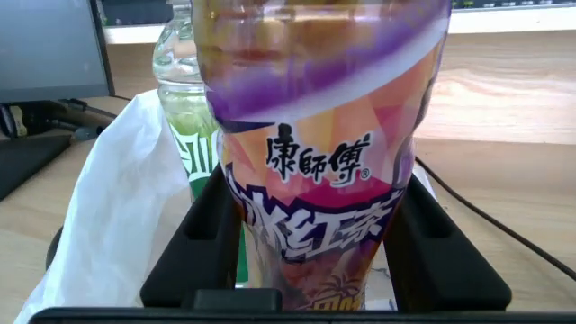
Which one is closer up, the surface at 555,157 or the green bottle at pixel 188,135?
The green bottle at pixel 188,135 sits closer.

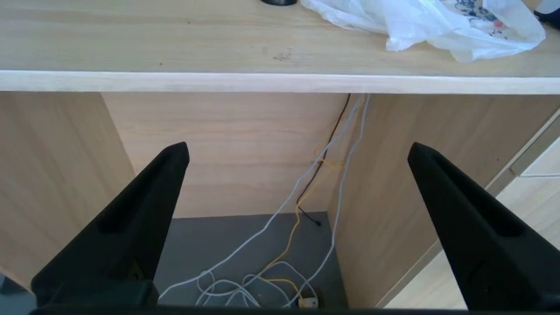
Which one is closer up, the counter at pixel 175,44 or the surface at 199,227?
The counter at pixel 175,44 sits closer.

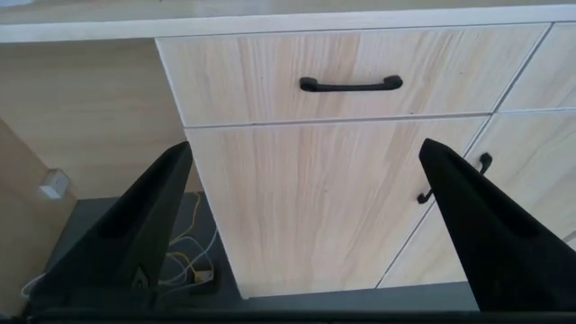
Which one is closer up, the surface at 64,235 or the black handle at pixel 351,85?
The black handle at pixel 351,85 sits closer.

